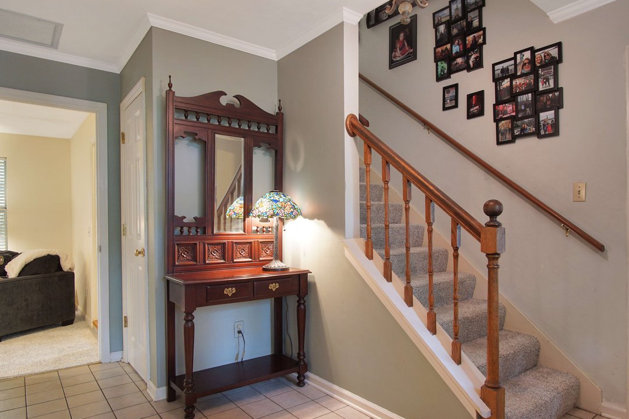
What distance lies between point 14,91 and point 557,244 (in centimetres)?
391

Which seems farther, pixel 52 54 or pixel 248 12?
pixel 52 54

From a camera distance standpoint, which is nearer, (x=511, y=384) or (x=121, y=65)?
(x=511, y=384)

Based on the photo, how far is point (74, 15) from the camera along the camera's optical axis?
2.70m

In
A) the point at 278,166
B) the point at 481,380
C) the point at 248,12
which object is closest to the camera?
the point at 481,380

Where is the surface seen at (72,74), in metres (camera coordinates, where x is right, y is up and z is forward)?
(-1.90, 1.05, 3.32)

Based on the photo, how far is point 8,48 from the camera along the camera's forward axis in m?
3.07

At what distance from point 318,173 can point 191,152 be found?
89cm

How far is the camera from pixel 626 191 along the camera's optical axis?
2.14 meters

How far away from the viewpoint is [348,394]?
2.45m

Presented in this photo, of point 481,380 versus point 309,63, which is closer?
point 481,380

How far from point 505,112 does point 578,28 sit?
2.01ft

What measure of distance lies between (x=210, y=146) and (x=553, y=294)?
2456 mm

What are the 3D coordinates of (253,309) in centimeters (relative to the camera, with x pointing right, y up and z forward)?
(-45, -76, 305)

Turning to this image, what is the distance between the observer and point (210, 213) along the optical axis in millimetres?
2815

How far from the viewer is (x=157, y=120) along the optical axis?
2.72 meters

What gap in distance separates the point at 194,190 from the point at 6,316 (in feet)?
9.79

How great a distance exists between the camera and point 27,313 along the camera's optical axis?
173 inches

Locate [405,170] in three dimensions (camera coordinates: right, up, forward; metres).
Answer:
(0.50, 0.21, 2.17)

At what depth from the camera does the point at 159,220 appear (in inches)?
106

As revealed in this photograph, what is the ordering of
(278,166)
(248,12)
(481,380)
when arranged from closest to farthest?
(481,380) < (248,12) < (278,166)

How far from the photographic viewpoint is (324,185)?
2.73 metres

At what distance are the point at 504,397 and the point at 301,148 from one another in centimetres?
202
